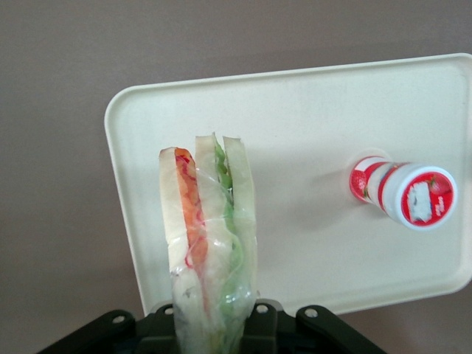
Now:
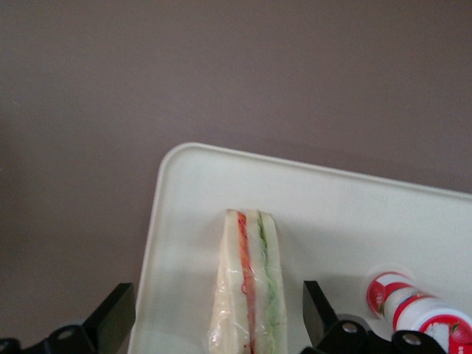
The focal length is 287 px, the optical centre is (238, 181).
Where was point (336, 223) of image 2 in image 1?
[303, 126]
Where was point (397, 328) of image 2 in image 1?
[383, 203]
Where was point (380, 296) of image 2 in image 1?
[361, 182]
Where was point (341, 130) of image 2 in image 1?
[281, 26]
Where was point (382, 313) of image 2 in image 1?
[367, 195]
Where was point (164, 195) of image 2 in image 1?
[120, 154]
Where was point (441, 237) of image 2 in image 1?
[404, 108]
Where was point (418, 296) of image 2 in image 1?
[395, 167]
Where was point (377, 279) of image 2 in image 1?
[356, 168]
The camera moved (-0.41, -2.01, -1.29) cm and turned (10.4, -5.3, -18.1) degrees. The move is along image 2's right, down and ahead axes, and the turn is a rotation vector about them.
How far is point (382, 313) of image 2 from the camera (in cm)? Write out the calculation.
Same point in image 1: (367, 195)
Lens distortion: small
With the camera's turn undone = (367, 195) rotated by (-10.4, 5.3, 18.1) degrees = (386, 297)
Shift in y = 297 − 313 = -16 px
Pixels from centre = 297 − 181 = 116 px
Depth = (focal length × move down − pixels from centre × move ahead) ÷ shift = (287 × (-2.01) − 116 × (-1.29)) ÷ (-16) = (-576.87 − (-149.64)) ÷ (-16) = -427.23 ÷ (-16) = 26.7 cm
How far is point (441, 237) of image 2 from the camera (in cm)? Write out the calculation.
Same point in image 1: (404, 108)
Lens distortion: small
With the camera's turn undone = (404, 108) rotated by (-10.4, 5.3, 18.1) degrees = (446, 219)
Shift in y = 219 − 237 = -18 px
Pixels from centre = 219 − 181 = 38 px
Depth = (focal length × move down − pixels from centre × move ahead) ÷ shift = (287 × (-2.01) − 38 × (-1.29)) ÷ (-18) = (-576.87 − (-49.02)) ÷ (-18) = -527.85 ÷ (-18) = 29.3 cm
